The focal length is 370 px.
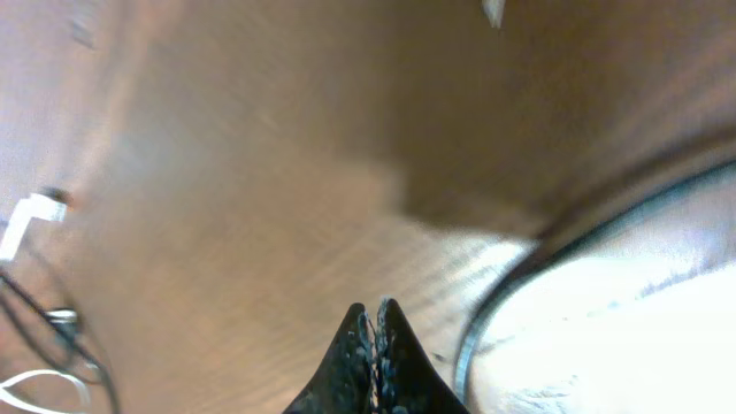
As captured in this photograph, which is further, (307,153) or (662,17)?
(307,153)

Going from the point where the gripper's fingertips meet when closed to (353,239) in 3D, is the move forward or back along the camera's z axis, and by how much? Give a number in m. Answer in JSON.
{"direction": "forward", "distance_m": 0.038}

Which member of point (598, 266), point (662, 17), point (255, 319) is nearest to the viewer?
point (662, 17)

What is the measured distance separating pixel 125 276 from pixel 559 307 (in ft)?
0.743

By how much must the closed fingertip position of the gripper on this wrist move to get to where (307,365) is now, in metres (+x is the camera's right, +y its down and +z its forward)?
(-0.025, 0.037, 0.072)

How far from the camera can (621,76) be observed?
84 mm

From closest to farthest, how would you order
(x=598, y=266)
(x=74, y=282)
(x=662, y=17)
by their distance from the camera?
(x=662, y=17), (x=598, y=266), (x=74, y=282)

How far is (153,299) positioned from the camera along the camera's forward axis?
8.34 inches

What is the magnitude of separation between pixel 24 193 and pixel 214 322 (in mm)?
174

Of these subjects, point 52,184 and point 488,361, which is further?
point 52,184

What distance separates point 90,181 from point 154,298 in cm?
7.4

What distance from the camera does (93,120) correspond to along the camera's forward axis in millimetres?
184

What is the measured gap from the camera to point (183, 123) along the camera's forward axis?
15.5 cm

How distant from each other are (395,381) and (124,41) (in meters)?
0.172

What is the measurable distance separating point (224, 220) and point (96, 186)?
0.097 m

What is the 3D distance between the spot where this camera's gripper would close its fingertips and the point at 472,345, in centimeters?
4.8

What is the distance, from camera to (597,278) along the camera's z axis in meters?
0.099

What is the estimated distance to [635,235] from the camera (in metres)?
0.092

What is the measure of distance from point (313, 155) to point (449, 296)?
0.066 metres

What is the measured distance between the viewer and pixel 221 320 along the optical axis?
0.187 m

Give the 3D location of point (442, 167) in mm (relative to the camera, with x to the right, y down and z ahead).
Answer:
(23, -11, 110)

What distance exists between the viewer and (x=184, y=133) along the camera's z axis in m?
0.156

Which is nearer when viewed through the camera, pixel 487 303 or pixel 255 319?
pixel 487 303

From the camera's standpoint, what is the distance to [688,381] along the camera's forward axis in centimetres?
9.7

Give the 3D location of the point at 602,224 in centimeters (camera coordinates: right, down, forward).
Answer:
(6.1, 0.5, 9.5)

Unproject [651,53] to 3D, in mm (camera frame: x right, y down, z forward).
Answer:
(62, -33, 80)

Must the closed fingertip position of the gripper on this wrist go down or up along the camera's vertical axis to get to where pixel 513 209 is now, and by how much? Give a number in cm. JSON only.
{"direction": "up", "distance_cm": 3.4}
